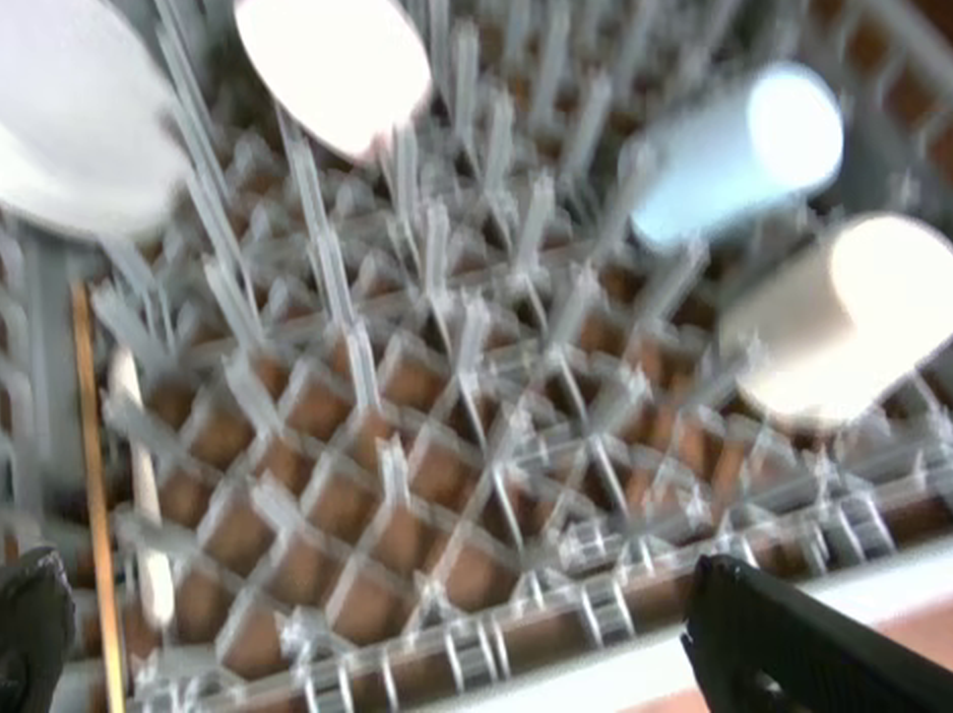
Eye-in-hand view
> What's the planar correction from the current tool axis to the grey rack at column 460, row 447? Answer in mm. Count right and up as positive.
(40, -119)
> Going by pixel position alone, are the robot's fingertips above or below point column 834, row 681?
above
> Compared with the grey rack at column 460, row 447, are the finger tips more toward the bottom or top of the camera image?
bottom
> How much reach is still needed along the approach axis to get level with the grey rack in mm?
219
